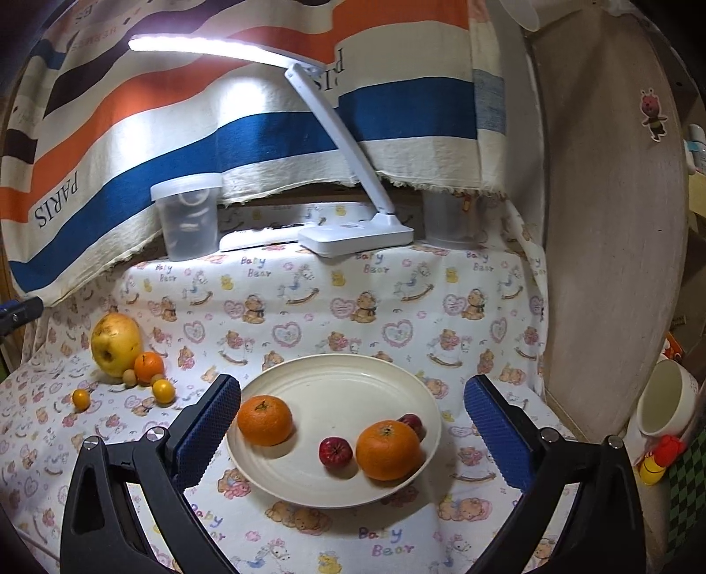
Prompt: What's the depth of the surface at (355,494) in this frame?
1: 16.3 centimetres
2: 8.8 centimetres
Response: 1: 16.3 centimetres

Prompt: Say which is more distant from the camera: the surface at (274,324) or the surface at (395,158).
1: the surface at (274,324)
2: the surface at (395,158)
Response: 1: the surface at (274,324)

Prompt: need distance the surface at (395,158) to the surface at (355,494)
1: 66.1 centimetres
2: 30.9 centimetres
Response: 2: 30.9 centimetres

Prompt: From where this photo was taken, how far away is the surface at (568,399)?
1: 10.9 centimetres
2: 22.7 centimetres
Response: 2: 22.7 centimetres

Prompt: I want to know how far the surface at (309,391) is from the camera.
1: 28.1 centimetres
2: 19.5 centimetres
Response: 1: 28.1 centimetres

